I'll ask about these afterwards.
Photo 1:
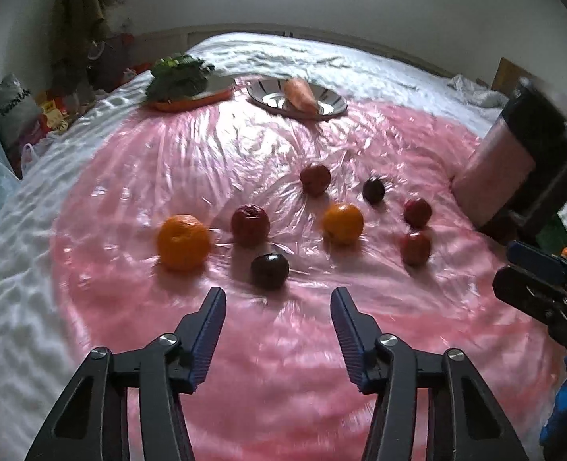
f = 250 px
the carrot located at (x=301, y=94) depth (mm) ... 354
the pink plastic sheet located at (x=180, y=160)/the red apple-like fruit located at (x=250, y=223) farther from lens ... pink plastic sheet
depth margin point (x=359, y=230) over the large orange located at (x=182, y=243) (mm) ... 40
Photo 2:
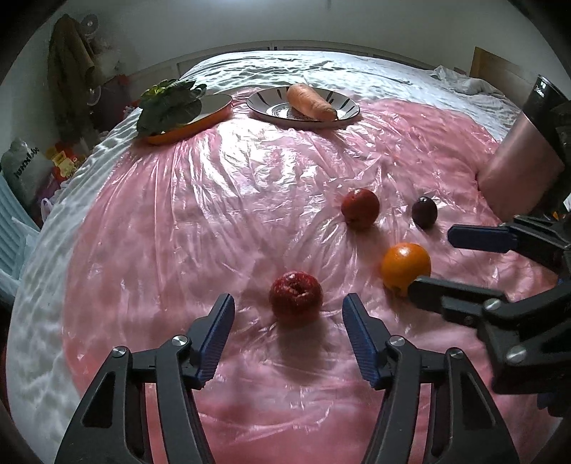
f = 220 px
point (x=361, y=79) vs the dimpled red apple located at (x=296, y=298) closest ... dimpled red apple located at (x=296, y=298)
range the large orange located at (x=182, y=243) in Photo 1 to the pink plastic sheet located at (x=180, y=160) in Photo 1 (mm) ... 123
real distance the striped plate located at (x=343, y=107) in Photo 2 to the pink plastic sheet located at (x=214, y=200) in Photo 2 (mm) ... 314
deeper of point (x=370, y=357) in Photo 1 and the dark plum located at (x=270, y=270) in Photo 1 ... dark plum located at (x=270, y=270) in Photo 1
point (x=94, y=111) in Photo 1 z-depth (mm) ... 365
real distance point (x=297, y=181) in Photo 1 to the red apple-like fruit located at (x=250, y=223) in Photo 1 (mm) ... 89
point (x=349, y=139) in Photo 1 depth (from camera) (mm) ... 321
